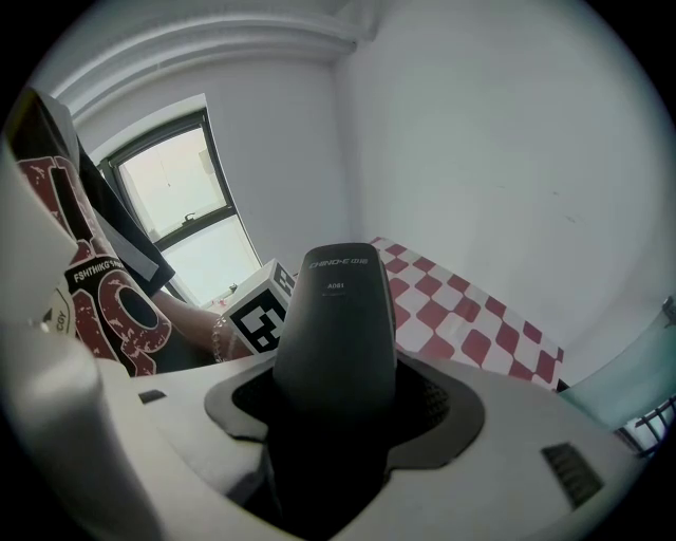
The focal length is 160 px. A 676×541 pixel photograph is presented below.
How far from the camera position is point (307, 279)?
0.106 metres

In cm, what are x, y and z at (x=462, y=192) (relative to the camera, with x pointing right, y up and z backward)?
(69.2, 44.8, -72.3)

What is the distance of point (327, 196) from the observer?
4.665ft

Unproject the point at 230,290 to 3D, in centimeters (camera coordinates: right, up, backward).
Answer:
(-125.6, -21.3, -161.6)

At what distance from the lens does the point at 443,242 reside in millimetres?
977

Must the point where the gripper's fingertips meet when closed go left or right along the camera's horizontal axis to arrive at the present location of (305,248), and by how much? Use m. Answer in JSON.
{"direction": "left", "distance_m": 0.345}

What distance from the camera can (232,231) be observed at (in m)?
1.372

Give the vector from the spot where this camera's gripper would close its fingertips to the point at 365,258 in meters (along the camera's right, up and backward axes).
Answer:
(0.025, 0.062, -0.005)

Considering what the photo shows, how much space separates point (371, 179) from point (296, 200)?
2.187ft

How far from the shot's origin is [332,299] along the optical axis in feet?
0.314

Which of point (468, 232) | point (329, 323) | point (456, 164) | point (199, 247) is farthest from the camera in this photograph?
point (199, 247)

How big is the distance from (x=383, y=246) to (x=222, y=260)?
1614 mm

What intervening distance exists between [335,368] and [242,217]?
143.7 centimetres

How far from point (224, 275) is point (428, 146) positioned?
210.7cm

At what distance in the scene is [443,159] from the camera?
0.707 meters

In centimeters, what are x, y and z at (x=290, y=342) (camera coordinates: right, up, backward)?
(-2.8, -4.0, -8.3)

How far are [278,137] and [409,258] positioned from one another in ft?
4.237

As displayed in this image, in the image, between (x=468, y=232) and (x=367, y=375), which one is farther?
(x=468, y=232)

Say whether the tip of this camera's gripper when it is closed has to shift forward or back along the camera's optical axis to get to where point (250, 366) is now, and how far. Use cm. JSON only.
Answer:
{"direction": "back", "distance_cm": 3.3}

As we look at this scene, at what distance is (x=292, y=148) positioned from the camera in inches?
41.93

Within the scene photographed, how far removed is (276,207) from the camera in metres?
1.253

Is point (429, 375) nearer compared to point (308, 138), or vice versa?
point (429, 375)

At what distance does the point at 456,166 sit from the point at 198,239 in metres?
2.084

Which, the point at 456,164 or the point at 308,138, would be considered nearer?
the point at 456,164

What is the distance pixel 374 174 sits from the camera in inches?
45.69

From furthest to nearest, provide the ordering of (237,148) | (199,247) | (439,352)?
1. (199,247)
2. (237,148)
3. (439,352)

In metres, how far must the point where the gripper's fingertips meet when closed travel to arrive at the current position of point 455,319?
0.409
